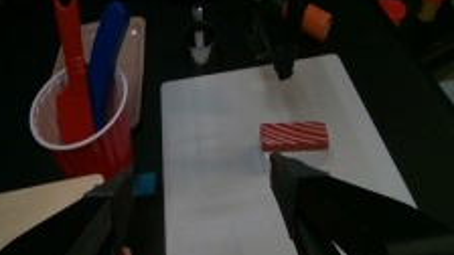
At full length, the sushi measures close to 7.5 centimeters.
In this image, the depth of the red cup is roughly 31.7 centimeters.
